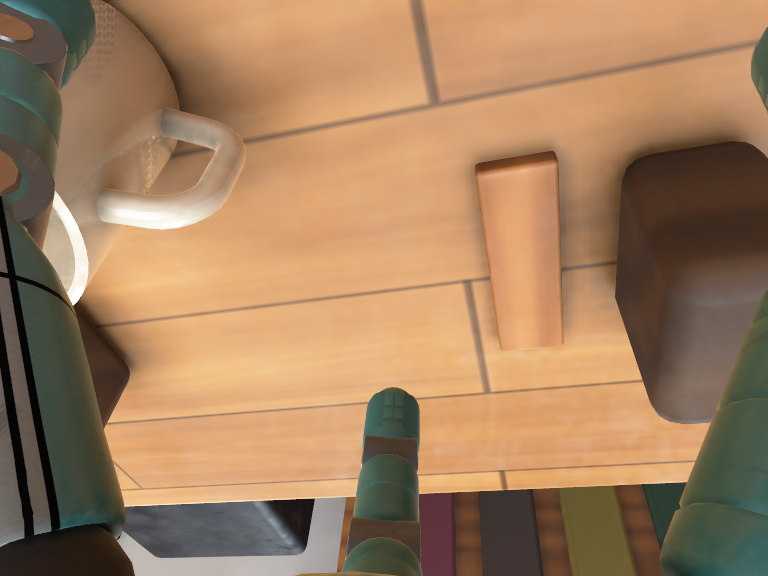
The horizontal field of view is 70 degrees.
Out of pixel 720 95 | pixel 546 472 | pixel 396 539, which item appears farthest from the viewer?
pixel 546 472

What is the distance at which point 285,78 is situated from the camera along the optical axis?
22.6cm

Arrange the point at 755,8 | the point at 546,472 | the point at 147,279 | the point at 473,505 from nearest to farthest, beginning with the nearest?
the point at 755,8 → the point at 147,279 → the point at 546,472 → the point at 473,505

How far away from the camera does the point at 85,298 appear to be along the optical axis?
0.33 metres

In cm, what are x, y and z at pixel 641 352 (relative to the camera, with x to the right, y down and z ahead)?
(11.0, 2.8, 23.6)

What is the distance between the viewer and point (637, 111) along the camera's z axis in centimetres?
22.5

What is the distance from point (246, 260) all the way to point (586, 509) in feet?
2.56

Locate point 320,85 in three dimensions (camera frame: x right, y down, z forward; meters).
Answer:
(-0.026, -0.083, 0.227)

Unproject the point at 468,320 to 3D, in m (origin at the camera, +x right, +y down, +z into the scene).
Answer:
(0.048, 0.019, 0.315)

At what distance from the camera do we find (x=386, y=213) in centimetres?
26.8

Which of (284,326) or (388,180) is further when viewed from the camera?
(284,326)

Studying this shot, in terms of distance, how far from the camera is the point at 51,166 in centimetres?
8.0

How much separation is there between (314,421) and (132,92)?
0.26 m

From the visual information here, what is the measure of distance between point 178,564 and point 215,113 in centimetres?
144.2

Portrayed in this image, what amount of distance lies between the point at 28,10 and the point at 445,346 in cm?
27.1

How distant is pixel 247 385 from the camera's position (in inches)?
14.69

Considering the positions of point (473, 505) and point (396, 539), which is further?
point (473, 505)

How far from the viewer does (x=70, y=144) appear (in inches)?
6.49

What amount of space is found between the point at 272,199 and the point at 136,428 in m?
0.25

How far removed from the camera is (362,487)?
153 millimetres

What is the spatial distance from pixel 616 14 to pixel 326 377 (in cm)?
25.6

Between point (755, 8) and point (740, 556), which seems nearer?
point (740, 556)

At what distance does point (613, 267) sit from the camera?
11.06 inches
